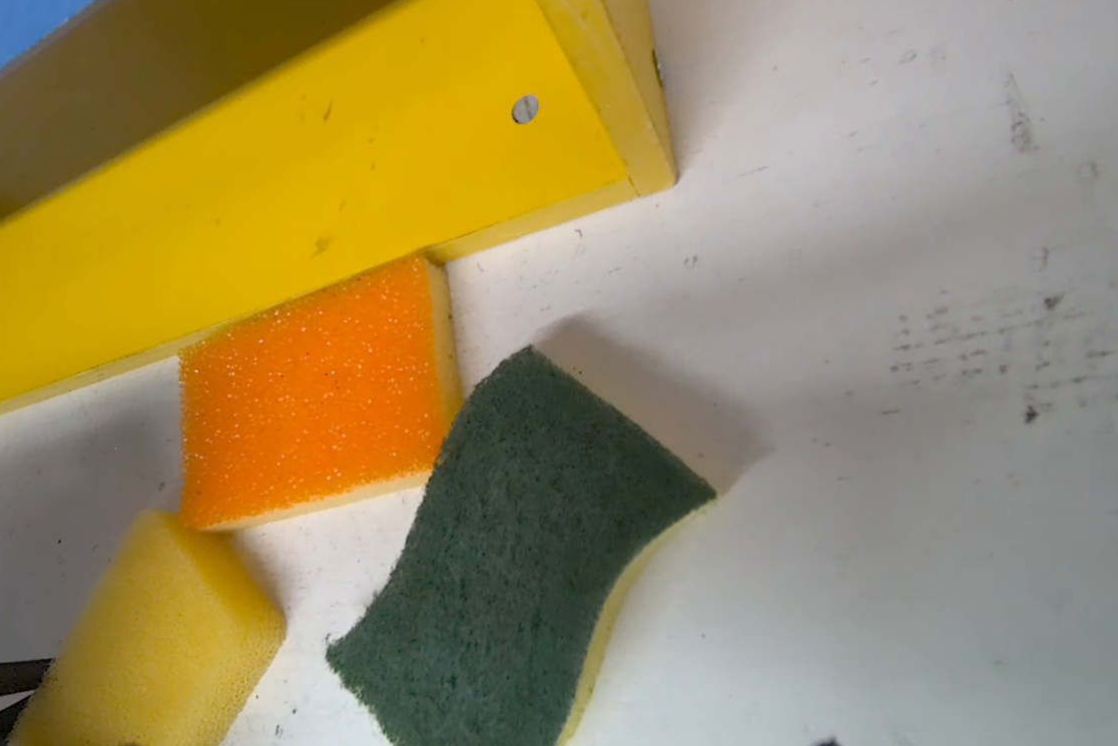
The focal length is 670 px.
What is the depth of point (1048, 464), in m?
0.154
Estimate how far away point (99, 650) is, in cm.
25.3
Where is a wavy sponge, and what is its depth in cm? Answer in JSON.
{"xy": [173, 643], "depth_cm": 23.8}
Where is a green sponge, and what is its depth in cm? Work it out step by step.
Pixel: (472, 651)
Endpoints: (406, 539), (599, 658)
Span in pixels = sqrt((599 - 406)^2 + (658 - 539)^2) = 227 px
Real span ≈ 6.3 cm
Distance from the camera = focal length * real span / span in pixels = 670 * 6.3 / 227 = 18.6 cm
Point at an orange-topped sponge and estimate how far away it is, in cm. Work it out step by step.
Pixel: (318, 389)
Endpoints: (290, 304), (338, 503)
Span in pixels = sqrt((338 - 290)^2 + (503 - 304)^2) = 205 px
Real span ≈ 7.2 cm
Distance from the camera = focal length * real span / span in pixels = 670 * 7.2 / 205 = 23.5 cm
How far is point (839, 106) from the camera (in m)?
0.190
